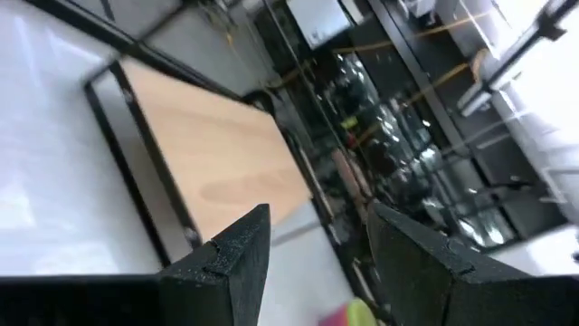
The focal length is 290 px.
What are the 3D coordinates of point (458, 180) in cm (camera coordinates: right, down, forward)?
(205.7, 17.8, 360.9)

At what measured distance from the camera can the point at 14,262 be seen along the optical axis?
162 millimetres

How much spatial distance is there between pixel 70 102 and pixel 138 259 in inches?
5.76

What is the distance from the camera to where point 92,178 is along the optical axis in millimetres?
233

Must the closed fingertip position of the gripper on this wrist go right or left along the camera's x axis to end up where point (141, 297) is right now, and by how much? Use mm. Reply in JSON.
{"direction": "left", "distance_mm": 28}

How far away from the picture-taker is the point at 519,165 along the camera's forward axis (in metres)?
3.42

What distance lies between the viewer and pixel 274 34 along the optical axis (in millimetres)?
4320

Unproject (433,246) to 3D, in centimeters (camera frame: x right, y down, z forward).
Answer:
(3.4, 1.9, 7.0)

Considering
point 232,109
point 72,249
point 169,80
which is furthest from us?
point 232,109

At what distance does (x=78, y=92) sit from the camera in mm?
261

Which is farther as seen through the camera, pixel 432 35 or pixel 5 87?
pixel 432 35

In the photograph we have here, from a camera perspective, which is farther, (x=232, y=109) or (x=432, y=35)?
(x=432, y=35)

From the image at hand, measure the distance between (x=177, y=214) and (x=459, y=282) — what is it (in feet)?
0.75

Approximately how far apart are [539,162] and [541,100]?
0.83 m

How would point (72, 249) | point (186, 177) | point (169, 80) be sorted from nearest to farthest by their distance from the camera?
point (72, 249) → point (186, 177) → point (169, 80)

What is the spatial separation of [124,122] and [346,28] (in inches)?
167.63

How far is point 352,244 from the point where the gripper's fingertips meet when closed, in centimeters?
71.0

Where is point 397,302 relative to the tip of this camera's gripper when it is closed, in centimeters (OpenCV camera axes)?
(2.0, 1.9, -2.7)

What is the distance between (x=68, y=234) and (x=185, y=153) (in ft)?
0.39

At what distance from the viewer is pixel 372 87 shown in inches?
153.94

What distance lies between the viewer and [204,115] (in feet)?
1.20

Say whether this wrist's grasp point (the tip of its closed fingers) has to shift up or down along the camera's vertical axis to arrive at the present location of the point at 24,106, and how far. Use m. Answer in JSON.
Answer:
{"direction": "up", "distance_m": 0.063}

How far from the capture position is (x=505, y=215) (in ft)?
11.26

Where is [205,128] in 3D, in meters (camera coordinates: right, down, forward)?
(-0.103, -0.046, 0.351)

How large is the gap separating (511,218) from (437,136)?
1.26 m

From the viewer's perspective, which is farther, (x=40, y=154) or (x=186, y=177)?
(x=186, y=177)

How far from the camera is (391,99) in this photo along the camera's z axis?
3852mm
